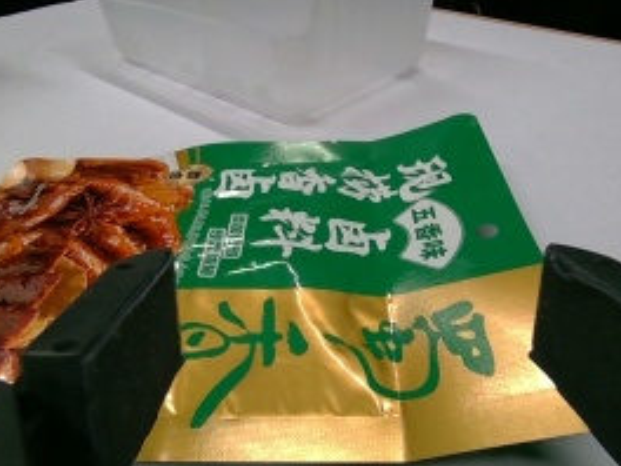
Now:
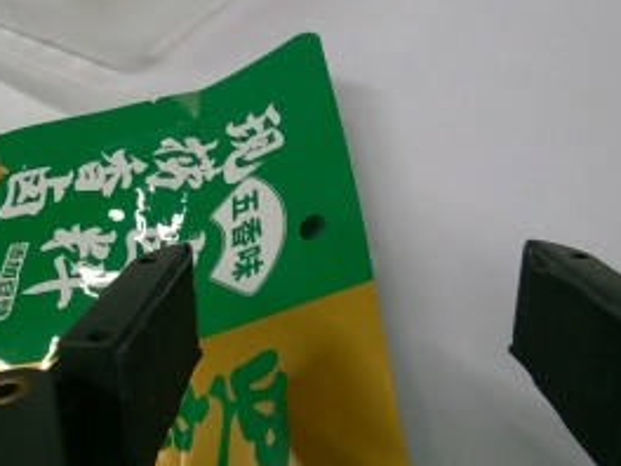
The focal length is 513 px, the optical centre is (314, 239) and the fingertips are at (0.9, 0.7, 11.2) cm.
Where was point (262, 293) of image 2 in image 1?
[450, 267]
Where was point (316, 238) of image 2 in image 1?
[491, 238]
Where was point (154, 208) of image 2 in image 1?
[345, 208]
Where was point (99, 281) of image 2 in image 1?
[311, 246]
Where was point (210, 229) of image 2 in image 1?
[394, 227]
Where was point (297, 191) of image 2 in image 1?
[470, 209]
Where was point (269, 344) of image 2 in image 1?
[463, 297]
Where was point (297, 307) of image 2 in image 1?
[483, 276]
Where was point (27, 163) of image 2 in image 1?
[232, 165]
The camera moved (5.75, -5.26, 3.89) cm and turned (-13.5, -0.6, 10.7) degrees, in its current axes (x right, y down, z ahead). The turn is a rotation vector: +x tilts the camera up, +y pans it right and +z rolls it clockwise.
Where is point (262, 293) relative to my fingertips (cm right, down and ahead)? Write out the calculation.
In image 1: (450, 267)
Lens distortion: small
Without the rotation = (450, 267) rotated by (13.5, 0.6, -10.7) degrees = (450, 119)
Shift in x = 450 - 262 = 188 px
Pixels from centre = 450 - 314 = 136 px
Depth = (focal length × move right - pixels from centre × move ahead) / shift = (513 × 5.75 - 136 × 3.89) / 188 = (2949.75 - 529.04) / 188 = 2420.71 / 188 = 12.9 cm
Right of the camera = (x - centre x) × depth / focal length = (262 - 314) × 12.9 / 513 = -1.3 cm
Down from the camera = (y - centre y) × depth / focal length = (293 - 239) × 12.9 / 513 = 1.4 cm
From the fingertips = (right, down, depth) - fingertips = (-1.3, 1.4, 12.9) - (0.9, 0.7, 11.2) = (-2.2, 0.7, 1.7) cm
Would closing now pinch that exact spot? maybe
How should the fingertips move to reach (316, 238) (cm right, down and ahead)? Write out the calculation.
In image 1: (491, 238)
Lens distortion: small
Without the rotation = (491, 238) rotated by (13.5, 0.6, -10.7) degrees = (489, 80)
Shift in x = 489 - 316 = 173 px
Pixels from centre = 489 - 314 = 175 px
Depth = (focal length × move right - pixels from centre × move ahead) / shift = (513 × 5.75 - 175 × 3.89) / 173 = (2949.75 - 680.75) / 173 = 2269 / 173 = 13.1 cm
Right of the camera = (x - centre x) × depth / focal length = (316 - 314) × 13.1 / 513 = 0.1 cm
Down from the camera = (y - centre y) × depth / focal length = (238 - 239) × 13.1 / 513 = 0.0 cm
From the fingertips = (right, down, depth) - fingertips = (0.1, 0.0, 13.1) - (0.9, 0.7, 11.2) = (-0.8, -0.7, 1.9) cm
Would closing now pinch that exact spot? no
